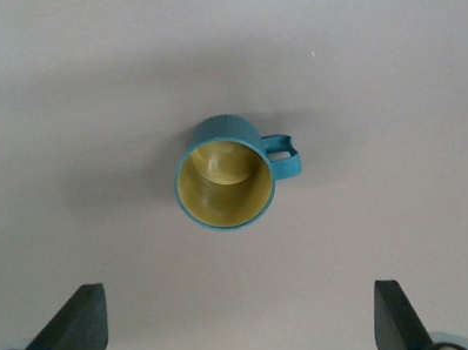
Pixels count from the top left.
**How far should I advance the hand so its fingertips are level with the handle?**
25.0 cm

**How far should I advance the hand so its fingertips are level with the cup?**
30.1 cm

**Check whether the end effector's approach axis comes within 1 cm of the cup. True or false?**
false

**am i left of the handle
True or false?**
true

